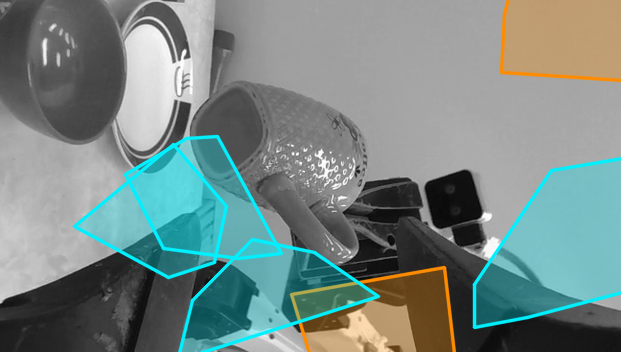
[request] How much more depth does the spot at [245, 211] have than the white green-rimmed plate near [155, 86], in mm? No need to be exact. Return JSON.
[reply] {"result_mm": 316}
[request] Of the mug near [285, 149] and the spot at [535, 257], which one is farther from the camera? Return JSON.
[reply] {"result": "spot at [535, 257]"}
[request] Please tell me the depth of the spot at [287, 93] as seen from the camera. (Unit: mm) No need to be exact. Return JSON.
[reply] {"result_mm": 198}
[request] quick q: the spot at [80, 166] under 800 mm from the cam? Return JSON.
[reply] {"result": true}
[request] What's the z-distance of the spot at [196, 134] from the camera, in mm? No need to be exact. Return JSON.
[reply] {"result_mm": 188}
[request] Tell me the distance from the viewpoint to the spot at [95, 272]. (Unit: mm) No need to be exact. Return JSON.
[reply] {"result_mm": 89}
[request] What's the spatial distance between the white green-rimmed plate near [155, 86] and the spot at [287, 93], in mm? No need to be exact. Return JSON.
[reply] {"result_mm": 364}
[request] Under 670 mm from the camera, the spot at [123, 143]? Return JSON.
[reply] {"result": true}
